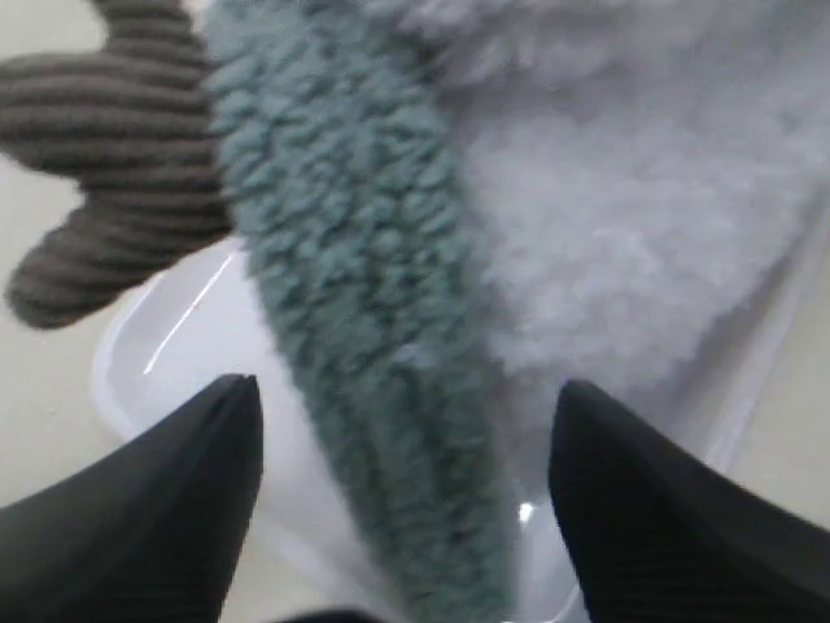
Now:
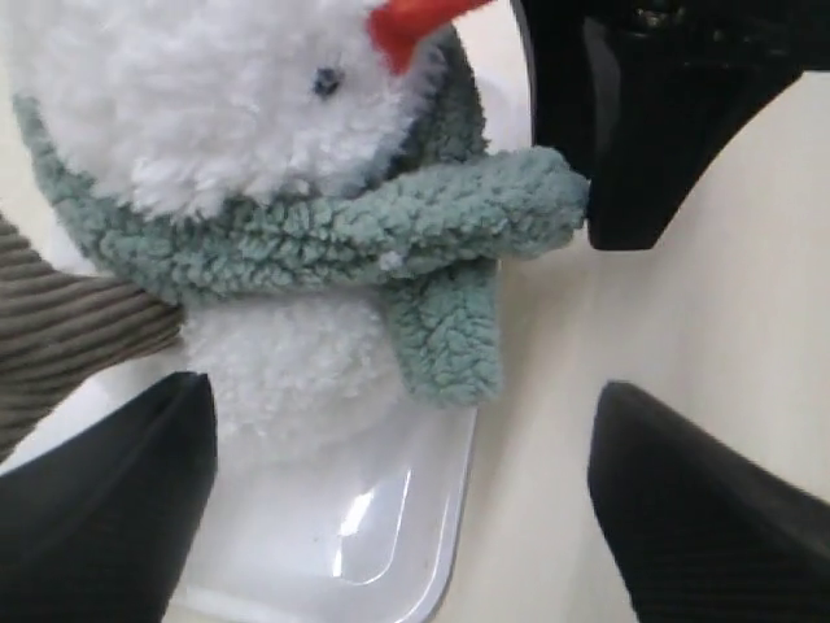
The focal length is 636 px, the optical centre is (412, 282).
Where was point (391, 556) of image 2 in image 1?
out of view
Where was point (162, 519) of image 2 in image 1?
on the gripper
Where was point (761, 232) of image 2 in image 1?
out of view
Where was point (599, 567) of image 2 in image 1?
out of view
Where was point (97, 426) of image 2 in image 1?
on the gripper
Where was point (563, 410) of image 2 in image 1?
out of view
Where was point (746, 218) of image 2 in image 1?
out of view
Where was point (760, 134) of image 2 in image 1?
out of view
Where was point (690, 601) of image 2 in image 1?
on the gripper
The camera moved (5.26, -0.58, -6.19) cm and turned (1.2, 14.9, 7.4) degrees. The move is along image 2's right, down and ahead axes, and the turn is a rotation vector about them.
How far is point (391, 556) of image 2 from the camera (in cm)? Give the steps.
Same point in image 1: out of view, so can't triangulate
Depth by eye ~ 22.4 cm
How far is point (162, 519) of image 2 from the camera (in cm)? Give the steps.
Same point in image 1: it moves with the camera, so can't triangulate
Depth by eye ~ 10.0 cm
